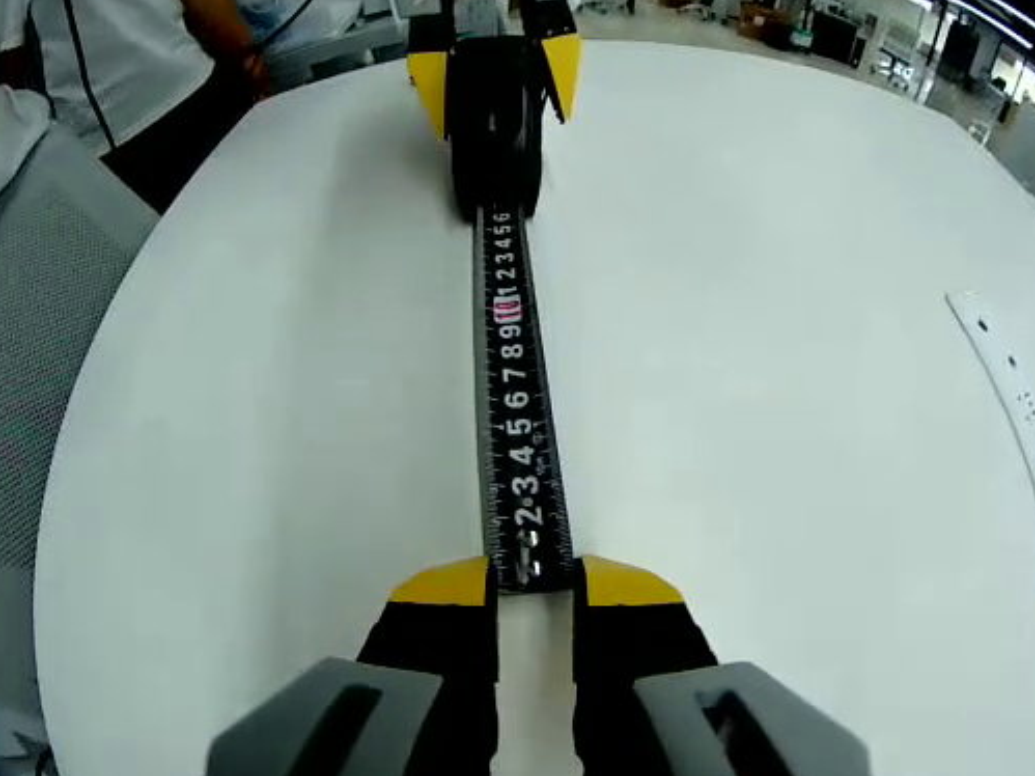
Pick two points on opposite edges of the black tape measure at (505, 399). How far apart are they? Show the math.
Actual size ≈ 2.4 cm
Opposite edges: (477, 404), (549, 393)
Apparent size = √((549 - 477)² + (404 - 393)²) = 73 px
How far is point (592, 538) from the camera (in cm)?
13.1
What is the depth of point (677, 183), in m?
0.240
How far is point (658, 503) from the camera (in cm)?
13.7
